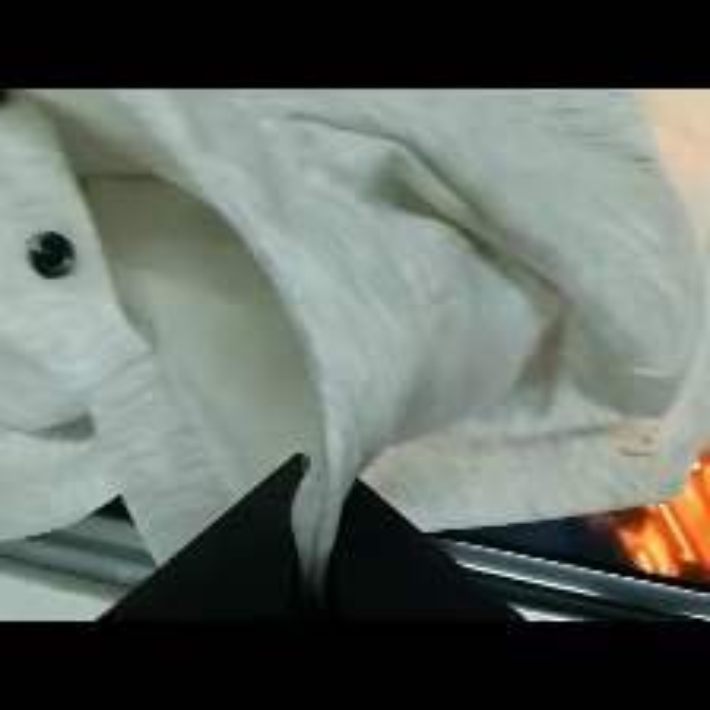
The camera's distance to point (39, 591) comes out to 409 millimetres.
